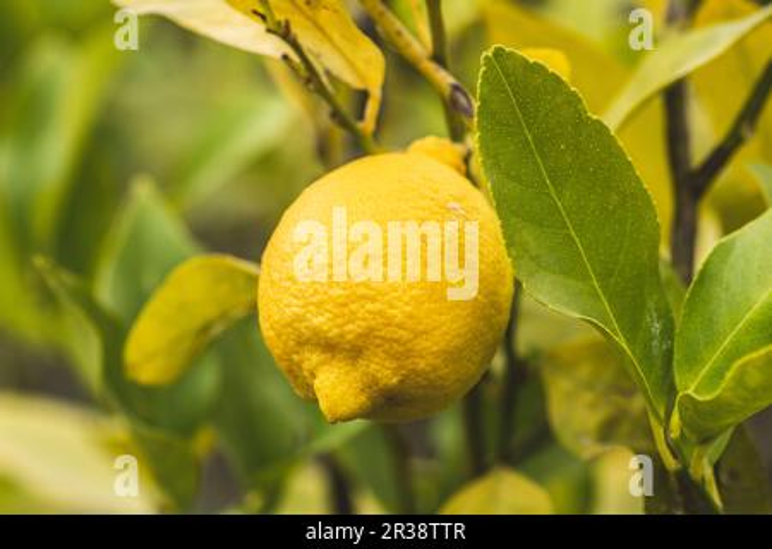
What's the overall length of the lemon leaf at (573, 215) (cm)? Answer in JSON.
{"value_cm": 10.7}

I'm curious how wide the lemon at (385, 285) is. (in cm) Answer in JSON.
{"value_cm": 6.5}

Give me the direct distance from the lemon at (385, 285) to the lemon leaf at (573, 215). (in cm) Answer in JSON.
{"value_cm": 5.5}

